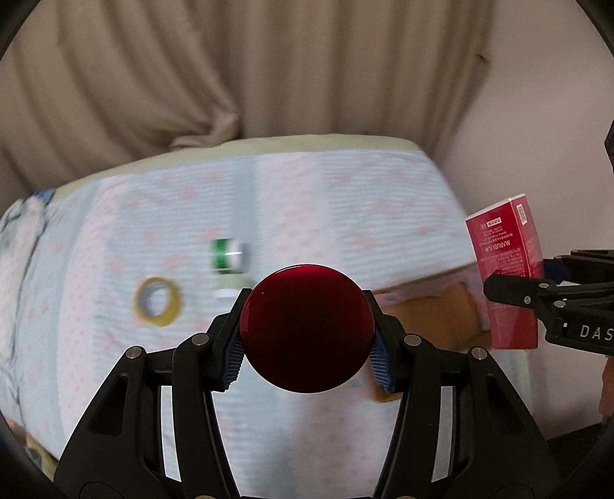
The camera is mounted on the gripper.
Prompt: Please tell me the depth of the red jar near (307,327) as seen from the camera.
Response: Roughly 0.079 meters from the viewpoint.

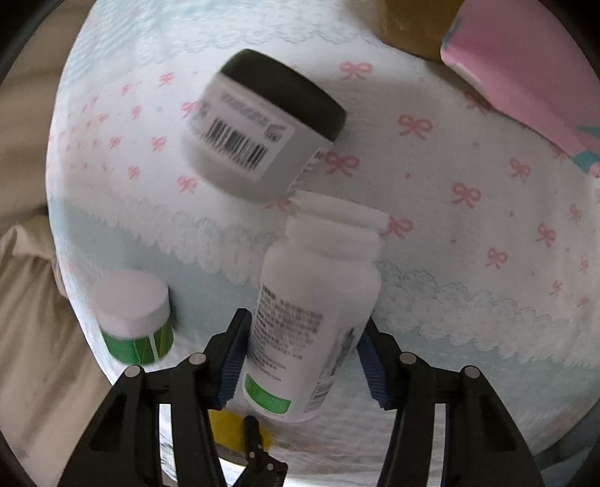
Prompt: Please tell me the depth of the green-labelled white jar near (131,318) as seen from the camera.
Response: Roughly 0.126 meters from the viewpoint.

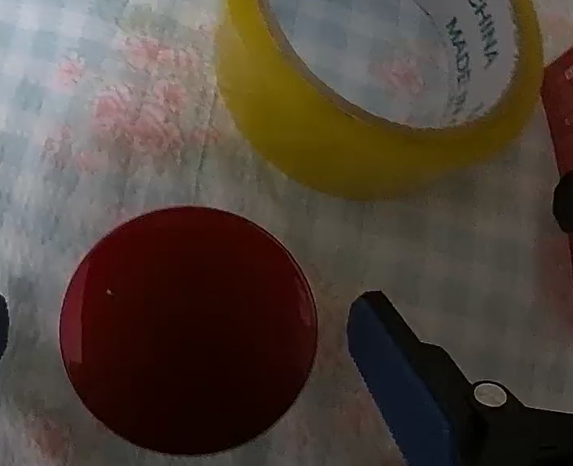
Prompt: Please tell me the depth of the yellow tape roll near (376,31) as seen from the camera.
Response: Roughly 0.141 meters from the viewpoint.

